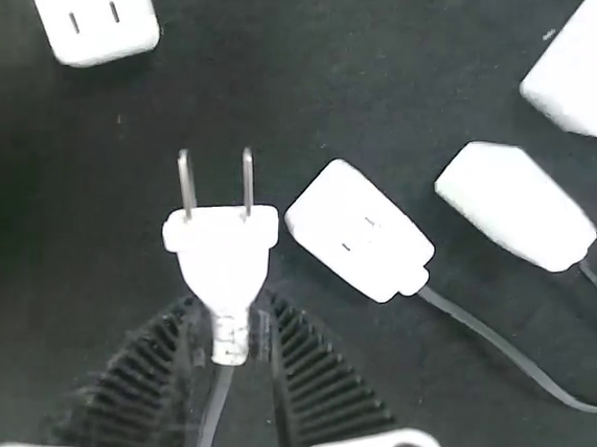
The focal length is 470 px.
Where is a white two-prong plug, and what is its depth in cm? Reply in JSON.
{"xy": [222, 243], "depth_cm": 10.6}
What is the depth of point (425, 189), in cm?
18.1
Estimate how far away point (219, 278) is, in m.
0.11
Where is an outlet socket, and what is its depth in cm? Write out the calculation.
Location: (96, 23)
Opposite edges: (46, 32), (159, 32)
Apparent span = 159 - 46 = 113 px
Physical span ≈ 3.2 cm
Depth = focal length * physical span / apparent span = 470 * 3.2 / 113 = 13.3 cm
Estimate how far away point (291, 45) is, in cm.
16.0
